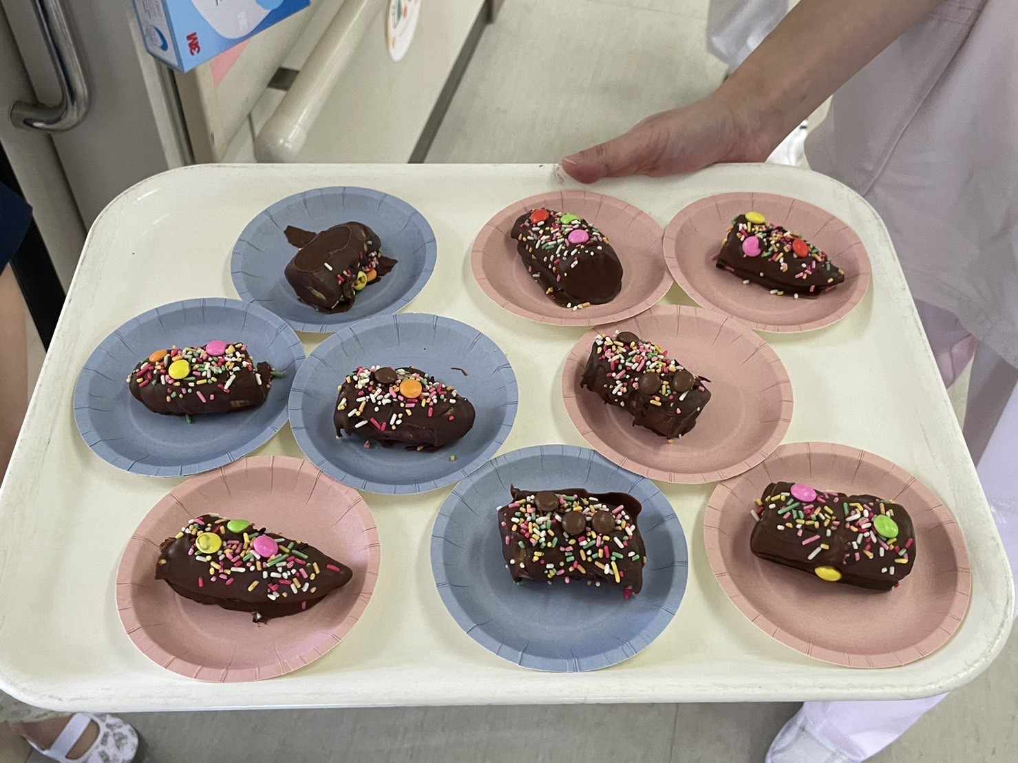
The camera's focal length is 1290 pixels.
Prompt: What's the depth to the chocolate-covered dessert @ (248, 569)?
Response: 61.4 centimeters

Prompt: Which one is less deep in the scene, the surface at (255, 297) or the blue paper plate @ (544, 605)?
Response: the blue paper plate @ (544, 605)

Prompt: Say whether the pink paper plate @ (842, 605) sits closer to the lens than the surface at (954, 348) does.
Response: yes

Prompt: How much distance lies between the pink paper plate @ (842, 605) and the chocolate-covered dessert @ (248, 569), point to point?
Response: 29.2 centimeters

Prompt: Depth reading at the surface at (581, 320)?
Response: 73.4 centimeters

